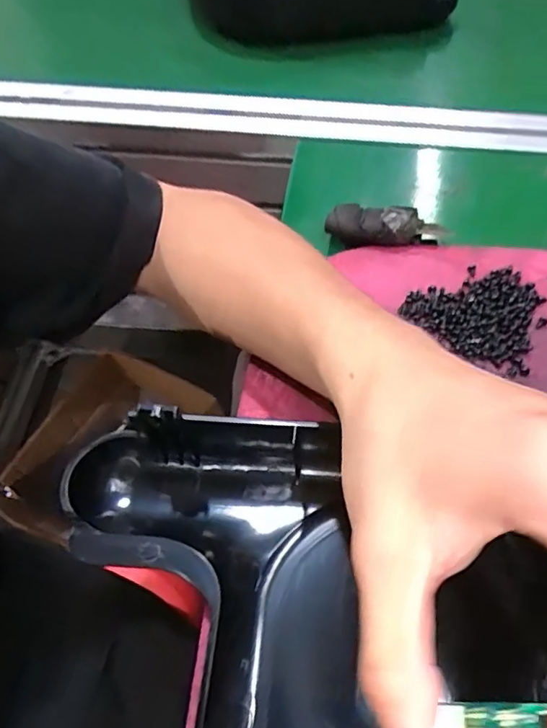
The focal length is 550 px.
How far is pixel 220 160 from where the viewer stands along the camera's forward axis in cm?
45.2

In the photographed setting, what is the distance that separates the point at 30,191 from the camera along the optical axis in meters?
0.287

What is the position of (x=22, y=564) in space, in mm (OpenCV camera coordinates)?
(-184, 151, 417)

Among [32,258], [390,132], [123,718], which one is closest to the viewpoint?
[32,258]

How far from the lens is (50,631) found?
39.0 cm

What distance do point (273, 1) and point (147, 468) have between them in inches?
14.97

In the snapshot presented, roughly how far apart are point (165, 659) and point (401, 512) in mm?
339

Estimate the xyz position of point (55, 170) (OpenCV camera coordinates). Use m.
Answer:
(-0.101, -0.089, 0.298)

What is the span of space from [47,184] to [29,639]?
0.968ft

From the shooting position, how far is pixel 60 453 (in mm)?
984

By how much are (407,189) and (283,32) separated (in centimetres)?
18.0

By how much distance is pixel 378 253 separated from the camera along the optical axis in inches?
12.90

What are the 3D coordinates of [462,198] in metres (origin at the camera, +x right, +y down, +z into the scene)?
(0.127, -0.107, 0.375)

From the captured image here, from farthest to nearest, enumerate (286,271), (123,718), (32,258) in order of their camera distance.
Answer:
(123,718) > (32,258) > (286,271)

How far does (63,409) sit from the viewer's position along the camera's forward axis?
1.011m

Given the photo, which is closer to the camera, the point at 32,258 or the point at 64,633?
the point at 32,258

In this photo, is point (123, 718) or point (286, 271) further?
point (123, 718)

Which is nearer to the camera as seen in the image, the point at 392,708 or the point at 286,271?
the point at 392,708

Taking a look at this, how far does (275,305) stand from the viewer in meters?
0.224

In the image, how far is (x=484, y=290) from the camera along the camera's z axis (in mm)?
295

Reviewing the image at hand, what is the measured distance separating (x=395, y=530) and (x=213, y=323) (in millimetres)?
173

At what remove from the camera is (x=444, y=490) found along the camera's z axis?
0.126 metres

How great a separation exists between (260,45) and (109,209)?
263 millimetres
